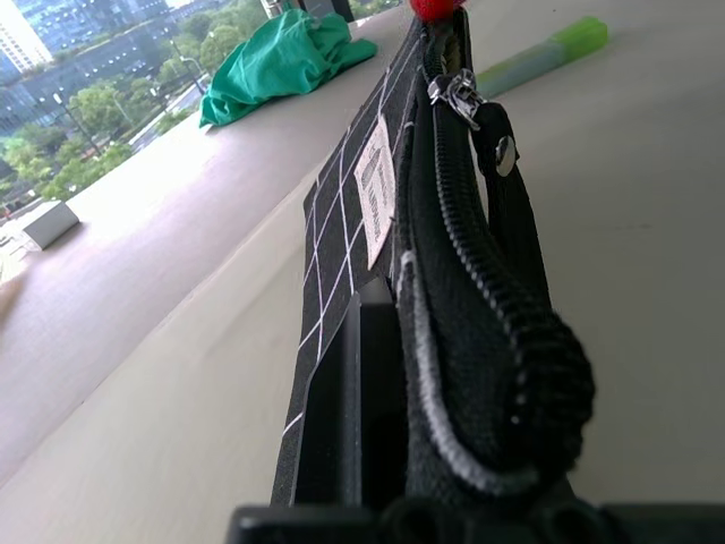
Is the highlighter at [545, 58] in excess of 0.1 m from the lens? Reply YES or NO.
YES

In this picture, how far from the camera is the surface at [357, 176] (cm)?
Estimated at 17.2 cm.

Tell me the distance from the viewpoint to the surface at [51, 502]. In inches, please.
Approximately 6.4 in.

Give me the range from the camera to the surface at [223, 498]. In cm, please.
Maybe 13.6 cm.

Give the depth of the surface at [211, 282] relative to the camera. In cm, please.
Estimated at 23.9 cm.

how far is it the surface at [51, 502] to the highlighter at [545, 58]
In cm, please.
Close to 34.1 cm.

